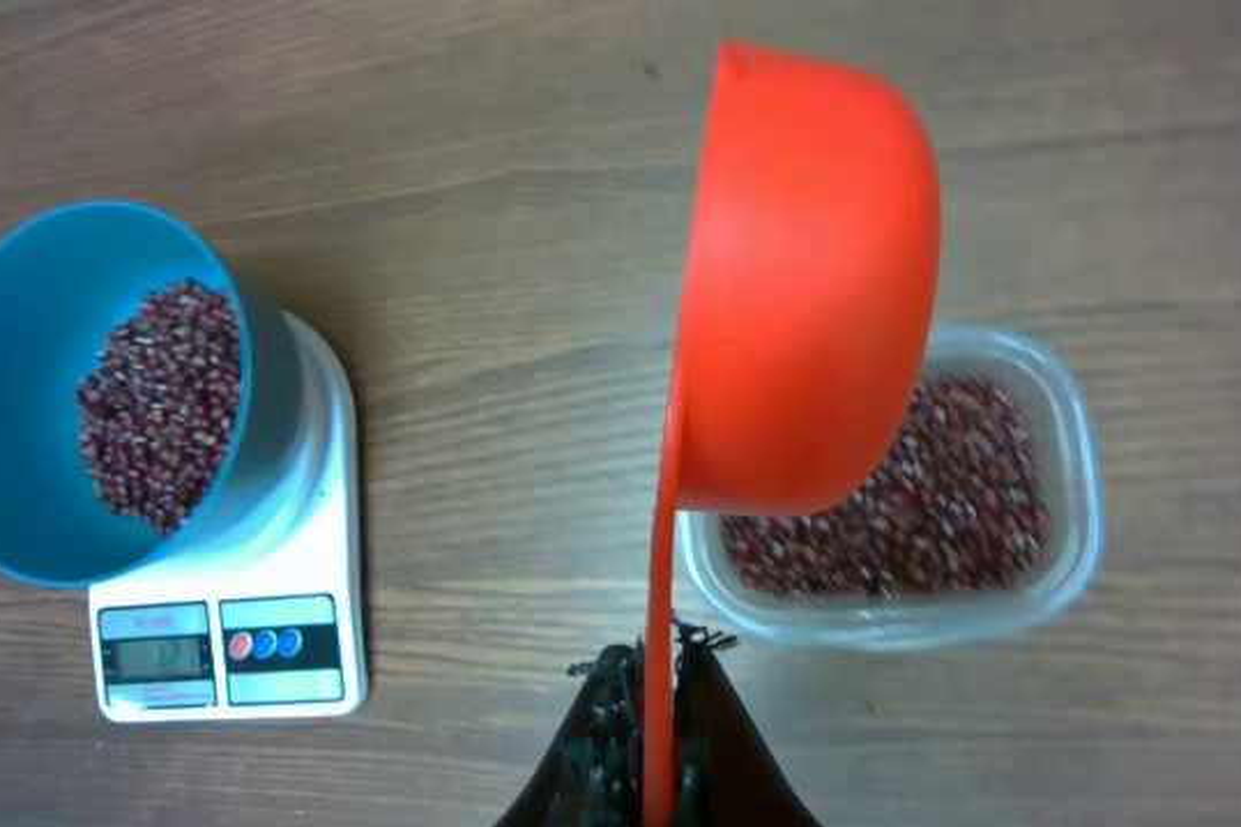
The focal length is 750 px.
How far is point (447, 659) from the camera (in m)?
0.381
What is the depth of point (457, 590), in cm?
38.4
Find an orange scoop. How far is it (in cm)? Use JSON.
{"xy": [816, 222], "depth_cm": 9.4}
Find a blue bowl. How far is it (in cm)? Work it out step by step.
Pixel: (61, 284)
Edge pixels: (123, 203), (123, 572)
Apparent size = 572 - 203 = 369 px
Real size ~ 16.4 cm
Distance from the camera = focal length * real size / apparent size = 750 * 16.4 / 369 = 33.3 cm
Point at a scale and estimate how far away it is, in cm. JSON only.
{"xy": [229, 632], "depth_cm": 38.2}
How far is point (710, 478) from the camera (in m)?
0.104
